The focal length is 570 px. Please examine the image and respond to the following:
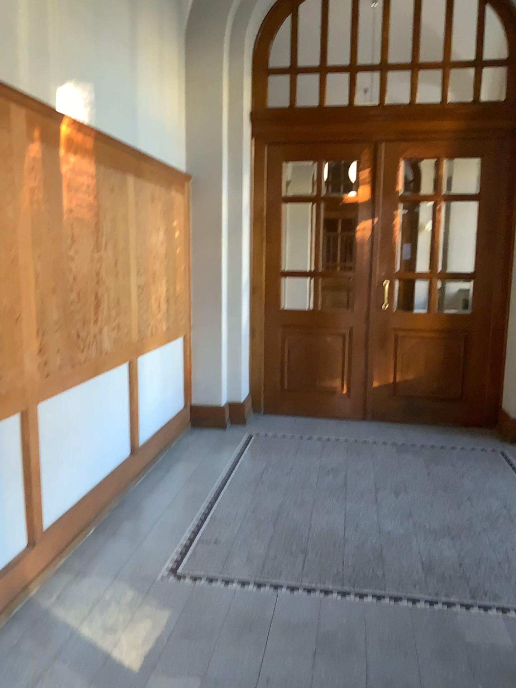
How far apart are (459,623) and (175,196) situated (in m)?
3.59

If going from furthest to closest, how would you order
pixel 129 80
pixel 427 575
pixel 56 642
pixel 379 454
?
pixel 379 454 → pixel 129 80 → pixel 427 575 → pixel 56 642

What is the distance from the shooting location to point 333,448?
4699 mm

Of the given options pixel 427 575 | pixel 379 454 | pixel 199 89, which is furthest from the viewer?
pixel 199 89

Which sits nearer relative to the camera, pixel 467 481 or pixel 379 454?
pixel 467 481

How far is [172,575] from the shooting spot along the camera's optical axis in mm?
2826

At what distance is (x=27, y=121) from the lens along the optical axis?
2.51 meters

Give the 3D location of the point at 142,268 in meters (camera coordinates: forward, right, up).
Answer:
(3.98, -0.80, 0.47)

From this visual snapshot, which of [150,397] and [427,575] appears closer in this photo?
[427,575]

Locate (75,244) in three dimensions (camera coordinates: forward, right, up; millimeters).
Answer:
(2969, -942, 476)

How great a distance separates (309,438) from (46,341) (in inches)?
111

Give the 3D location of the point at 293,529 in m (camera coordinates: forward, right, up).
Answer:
(3.33, 0.21, -1.12)

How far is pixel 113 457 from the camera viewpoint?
365 cm

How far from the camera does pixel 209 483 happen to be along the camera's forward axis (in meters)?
3.99

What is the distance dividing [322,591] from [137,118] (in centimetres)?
312

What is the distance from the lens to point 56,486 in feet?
9.58

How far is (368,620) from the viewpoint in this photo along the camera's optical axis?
2.49 metres

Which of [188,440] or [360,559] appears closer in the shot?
[360,559]

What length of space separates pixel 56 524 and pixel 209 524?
2.92 feet

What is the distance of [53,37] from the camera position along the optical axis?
9.06 ft

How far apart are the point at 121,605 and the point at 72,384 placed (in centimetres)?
111

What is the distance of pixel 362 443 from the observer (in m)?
4.83

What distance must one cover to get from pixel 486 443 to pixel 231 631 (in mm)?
3223
